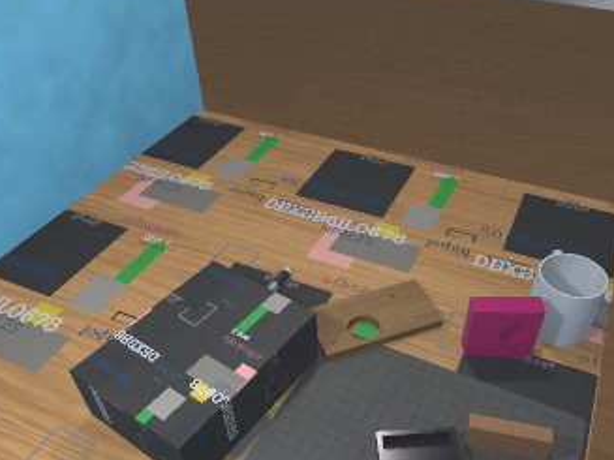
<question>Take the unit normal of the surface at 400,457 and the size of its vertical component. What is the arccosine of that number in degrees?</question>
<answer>about 0°</answer>
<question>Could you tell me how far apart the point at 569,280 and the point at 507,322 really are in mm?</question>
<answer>about 146 millimetres</answer>
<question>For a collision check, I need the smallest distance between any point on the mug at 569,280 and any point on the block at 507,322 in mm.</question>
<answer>about 16 millimetres</answer>
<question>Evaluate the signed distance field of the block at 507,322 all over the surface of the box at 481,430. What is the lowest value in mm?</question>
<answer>about 114 millimetres</answer>
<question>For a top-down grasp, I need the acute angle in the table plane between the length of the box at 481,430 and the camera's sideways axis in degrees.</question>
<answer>about 16°</answer>
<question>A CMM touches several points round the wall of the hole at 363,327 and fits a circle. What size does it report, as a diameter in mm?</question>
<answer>about 44 millimetres</answer>
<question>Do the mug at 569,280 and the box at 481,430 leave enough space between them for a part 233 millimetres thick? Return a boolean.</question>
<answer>false</answer>
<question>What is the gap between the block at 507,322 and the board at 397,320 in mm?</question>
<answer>about 35 millimetres</answer>
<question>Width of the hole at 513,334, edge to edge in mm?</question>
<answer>about 34 millimetres</answer>
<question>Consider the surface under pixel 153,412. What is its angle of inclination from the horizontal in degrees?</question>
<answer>about 0°</answer>
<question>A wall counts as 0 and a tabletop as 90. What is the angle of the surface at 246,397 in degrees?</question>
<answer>about 1°</answer>
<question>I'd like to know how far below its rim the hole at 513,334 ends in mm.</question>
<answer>about 8 millimetres</answer>
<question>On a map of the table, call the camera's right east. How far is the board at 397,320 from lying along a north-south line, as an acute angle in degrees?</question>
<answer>about 73°</answer>
